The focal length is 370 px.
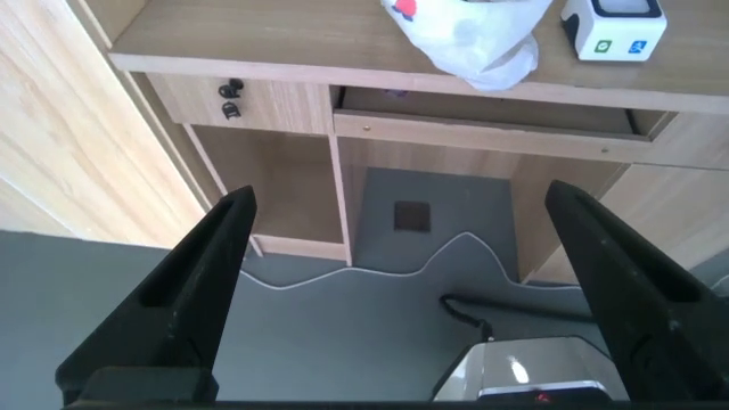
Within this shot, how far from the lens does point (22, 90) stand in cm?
63.3

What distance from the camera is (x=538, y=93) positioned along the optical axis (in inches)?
20.50

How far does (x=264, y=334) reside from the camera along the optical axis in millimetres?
1033

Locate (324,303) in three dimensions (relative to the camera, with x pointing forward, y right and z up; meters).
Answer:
(1.081, -0.118, -0.256)

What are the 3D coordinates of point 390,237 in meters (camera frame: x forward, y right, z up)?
(1.197, 0.077, -0.076)

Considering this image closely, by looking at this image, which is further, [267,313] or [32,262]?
[32,262]

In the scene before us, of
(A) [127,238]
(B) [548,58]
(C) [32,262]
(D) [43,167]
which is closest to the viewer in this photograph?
(B) [548,58]

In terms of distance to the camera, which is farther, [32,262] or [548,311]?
[32,262]

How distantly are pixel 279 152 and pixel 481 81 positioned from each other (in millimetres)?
809

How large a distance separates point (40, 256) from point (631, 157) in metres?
1.584

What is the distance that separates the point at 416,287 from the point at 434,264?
0.308ft

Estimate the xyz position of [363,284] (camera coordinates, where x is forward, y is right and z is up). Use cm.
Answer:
(111.2, -0.5, -20.7)

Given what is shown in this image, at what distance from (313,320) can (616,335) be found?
101.3 centimetres

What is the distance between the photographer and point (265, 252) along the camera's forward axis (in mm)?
1169

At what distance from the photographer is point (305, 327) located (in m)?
1.043

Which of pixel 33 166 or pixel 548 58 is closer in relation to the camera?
pixel 548 58

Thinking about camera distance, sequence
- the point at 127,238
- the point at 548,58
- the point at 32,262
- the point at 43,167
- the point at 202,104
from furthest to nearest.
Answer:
the point at 32,262
the point at 127,238
the point at 43,167
the point at 202,104
the point at 548,58

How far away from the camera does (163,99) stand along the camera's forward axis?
0.632 metres

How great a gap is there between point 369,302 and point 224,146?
56.6cm

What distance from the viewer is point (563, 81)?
51.1 cm

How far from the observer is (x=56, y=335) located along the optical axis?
1058mm

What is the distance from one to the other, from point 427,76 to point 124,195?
742mm

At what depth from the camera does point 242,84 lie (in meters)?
0.583
